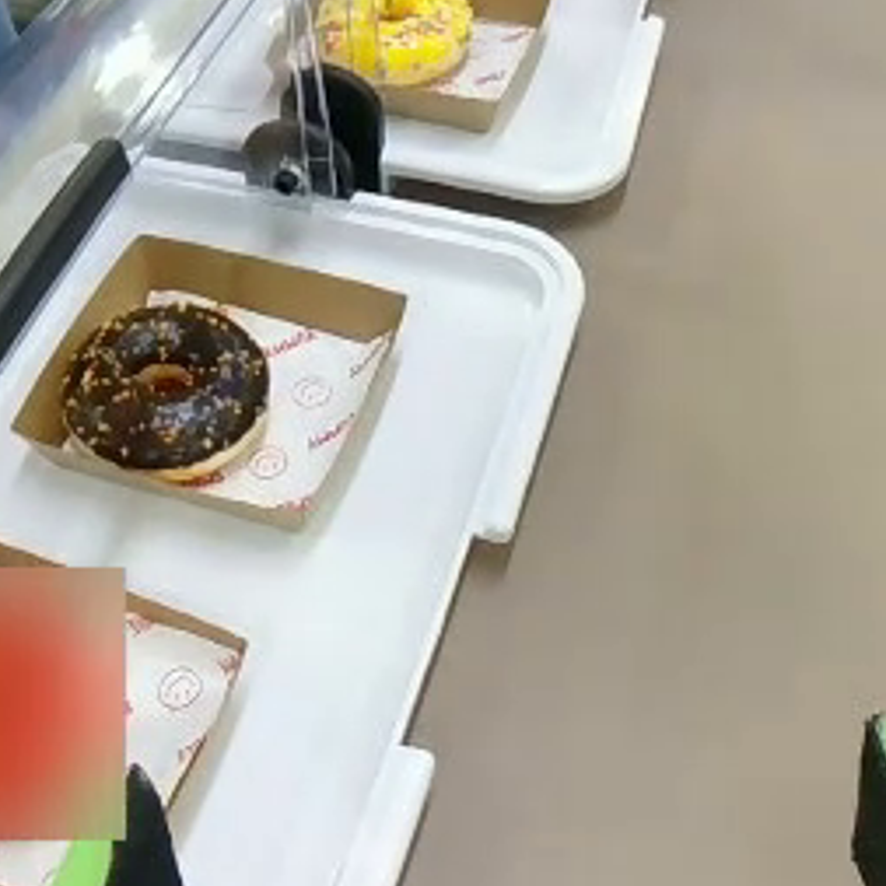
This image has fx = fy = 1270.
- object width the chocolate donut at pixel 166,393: 90 mm.
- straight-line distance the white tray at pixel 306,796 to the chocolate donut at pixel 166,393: 186 mm.
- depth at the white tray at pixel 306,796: 454 mm.
